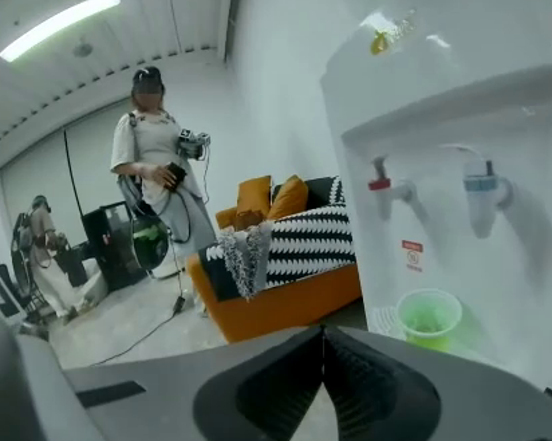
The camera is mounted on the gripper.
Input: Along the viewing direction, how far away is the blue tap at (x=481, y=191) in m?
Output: approx. 0.09m
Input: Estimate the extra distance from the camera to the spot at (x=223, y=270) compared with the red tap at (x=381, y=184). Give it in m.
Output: approx. 0.41m
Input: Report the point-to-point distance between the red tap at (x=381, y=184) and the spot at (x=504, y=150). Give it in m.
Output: approx. 0.12m
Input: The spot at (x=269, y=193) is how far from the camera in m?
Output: approx. 2.05m
